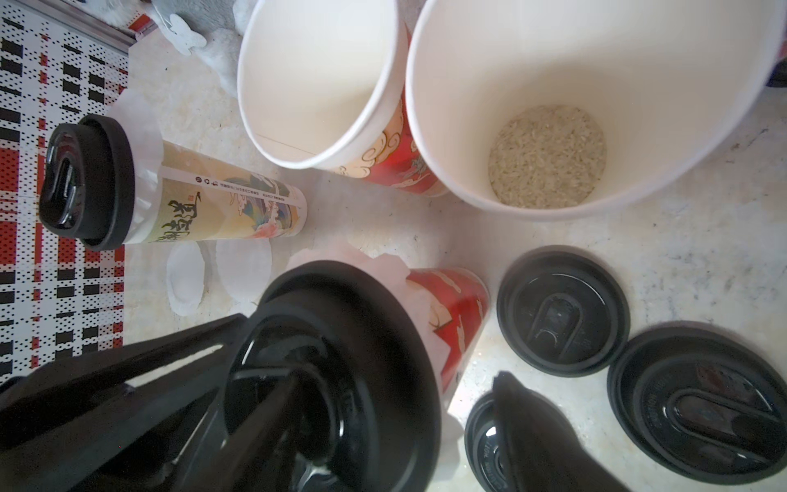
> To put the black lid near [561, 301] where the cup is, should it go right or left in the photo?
left
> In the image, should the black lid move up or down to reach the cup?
up
